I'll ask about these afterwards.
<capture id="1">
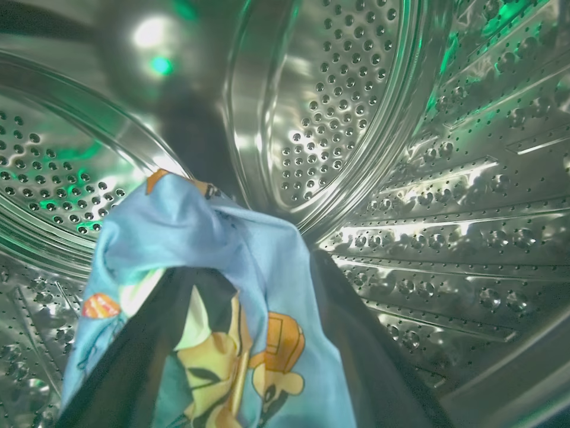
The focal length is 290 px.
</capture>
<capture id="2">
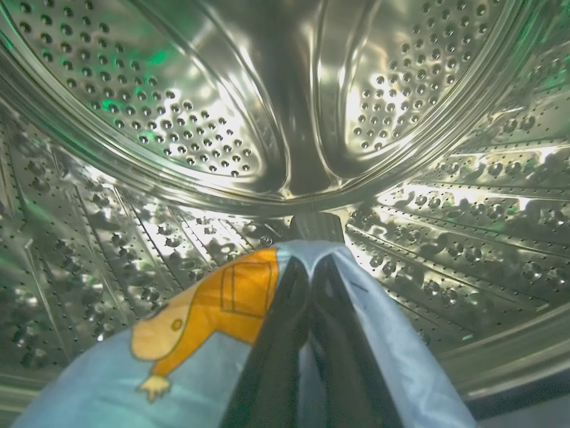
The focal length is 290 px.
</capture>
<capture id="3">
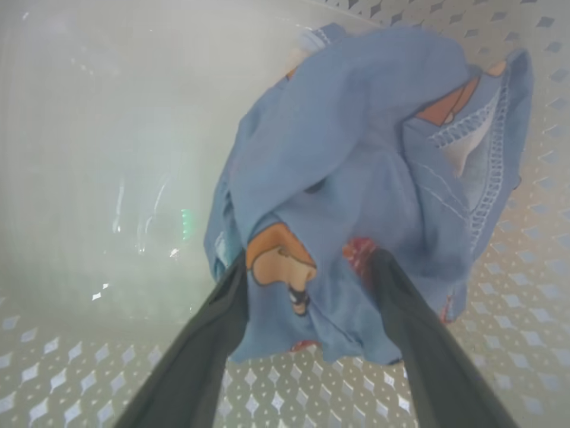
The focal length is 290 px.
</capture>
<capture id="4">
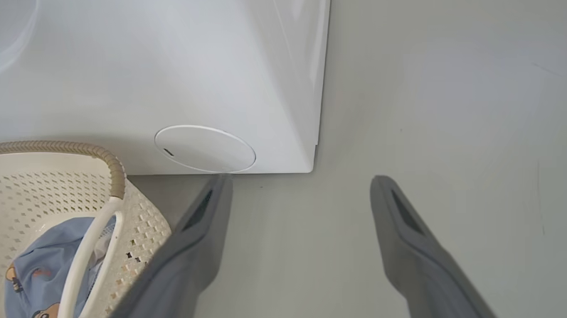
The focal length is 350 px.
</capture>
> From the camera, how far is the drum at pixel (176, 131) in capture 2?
34.4 centimeters
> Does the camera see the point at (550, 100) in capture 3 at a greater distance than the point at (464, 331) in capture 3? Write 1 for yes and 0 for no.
0
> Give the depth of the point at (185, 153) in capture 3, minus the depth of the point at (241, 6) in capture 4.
-4.0 centimeters
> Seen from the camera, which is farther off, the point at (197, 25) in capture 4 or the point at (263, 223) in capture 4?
the point at (263, 223) in capture 4
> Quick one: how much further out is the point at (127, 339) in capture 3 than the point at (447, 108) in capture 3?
7.2 centimeters
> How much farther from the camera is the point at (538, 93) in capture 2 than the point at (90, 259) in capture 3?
6.3 centimeters
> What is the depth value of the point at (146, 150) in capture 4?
40.7 centimeters
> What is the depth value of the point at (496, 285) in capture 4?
32.3 centimeters
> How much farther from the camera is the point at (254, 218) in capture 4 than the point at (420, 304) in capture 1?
16.4 centimeters
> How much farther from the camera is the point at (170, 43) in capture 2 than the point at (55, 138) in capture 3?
12.6 centimeters
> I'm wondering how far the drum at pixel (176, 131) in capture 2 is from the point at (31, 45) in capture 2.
14.2 centimeters
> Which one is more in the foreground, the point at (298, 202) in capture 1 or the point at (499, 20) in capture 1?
the point at (499, 20) in capture 1
